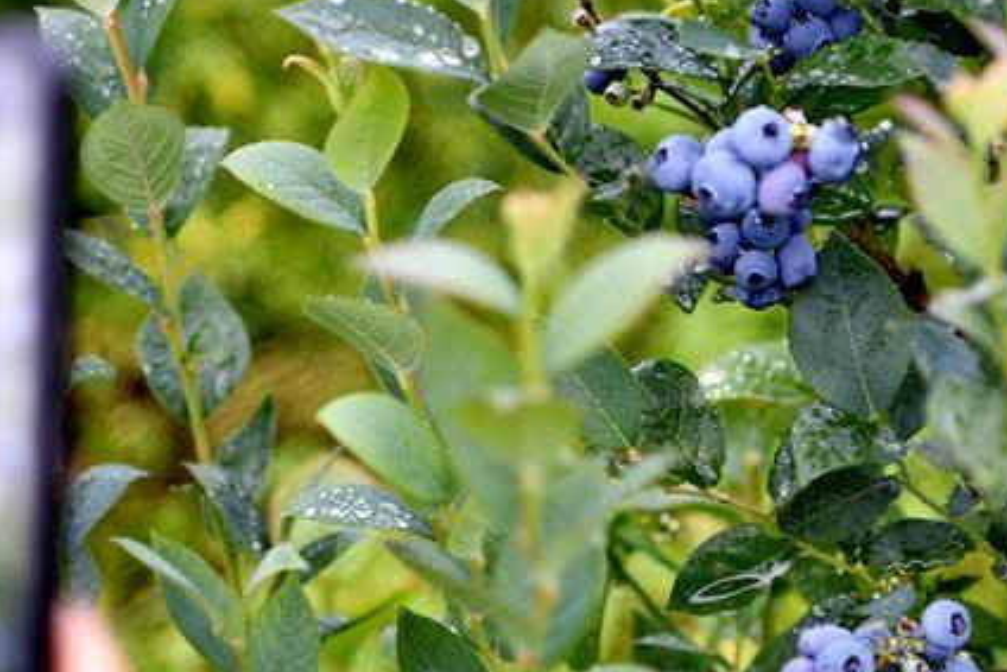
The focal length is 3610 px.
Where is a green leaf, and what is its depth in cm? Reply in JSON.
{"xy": [388, 32], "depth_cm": 91.2}
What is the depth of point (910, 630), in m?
0.954
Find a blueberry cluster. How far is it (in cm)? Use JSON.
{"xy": [758, 193], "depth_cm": 90.1}
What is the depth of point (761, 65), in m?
0.944
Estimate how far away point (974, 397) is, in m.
0.776
